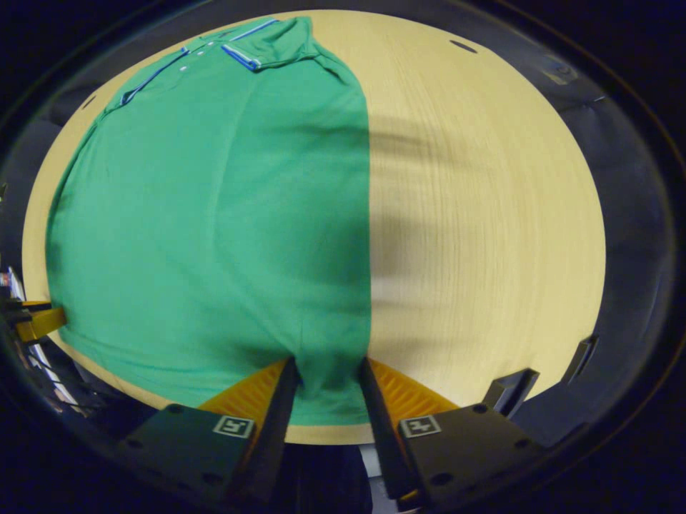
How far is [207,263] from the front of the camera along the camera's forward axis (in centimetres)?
12.2

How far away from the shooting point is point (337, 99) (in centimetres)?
13.3

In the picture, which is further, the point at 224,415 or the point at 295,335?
the point at 295,335

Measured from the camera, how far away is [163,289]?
118 millimetres

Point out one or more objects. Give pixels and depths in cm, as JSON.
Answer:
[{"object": "shirt", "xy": [211, 214], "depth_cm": 12.4}]

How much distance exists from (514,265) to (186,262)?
0.233 meters

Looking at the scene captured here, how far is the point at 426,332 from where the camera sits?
0.133 metres

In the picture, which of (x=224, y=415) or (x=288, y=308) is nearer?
(x=224, y=415)

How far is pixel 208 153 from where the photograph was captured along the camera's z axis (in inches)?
4.89

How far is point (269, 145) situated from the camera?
5.07 inches

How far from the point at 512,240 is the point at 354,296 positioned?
0.432 ft

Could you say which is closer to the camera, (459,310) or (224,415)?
(224,415)

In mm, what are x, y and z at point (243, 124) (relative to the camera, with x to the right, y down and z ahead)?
(-69, -110, 127)

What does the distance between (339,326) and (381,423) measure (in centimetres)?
7.0

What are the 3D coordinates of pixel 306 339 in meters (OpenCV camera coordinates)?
(-0.021, 0.055, 0.126)

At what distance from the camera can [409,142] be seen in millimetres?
136

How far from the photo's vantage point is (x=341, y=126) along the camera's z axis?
0.435 feet

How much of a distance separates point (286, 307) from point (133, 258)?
12.7 centimetres
